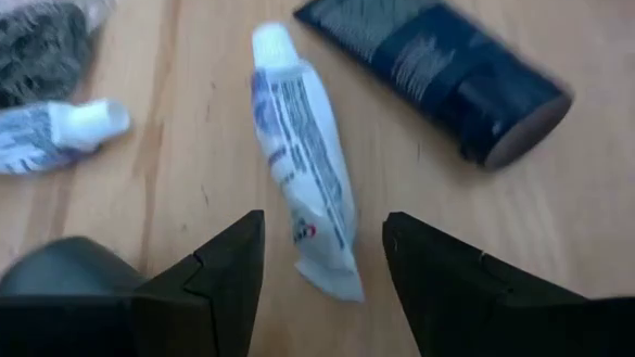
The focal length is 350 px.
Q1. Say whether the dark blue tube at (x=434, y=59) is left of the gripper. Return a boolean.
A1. False

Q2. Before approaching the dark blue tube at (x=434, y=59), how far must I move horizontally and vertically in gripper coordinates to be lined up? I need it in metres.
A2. 0.031 m to the right / 0.049 m up

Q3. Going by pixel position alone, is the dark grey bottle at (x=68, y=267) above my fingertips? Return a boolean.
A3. False

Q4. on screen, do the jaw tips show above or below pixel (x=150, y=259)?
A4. Above

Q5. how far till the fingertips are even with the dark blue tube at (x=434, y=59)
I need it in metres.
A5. 0.008 m

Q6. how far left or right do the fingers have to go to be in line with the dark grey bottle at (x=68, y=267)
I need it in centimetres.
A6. 7.7 cm to the left

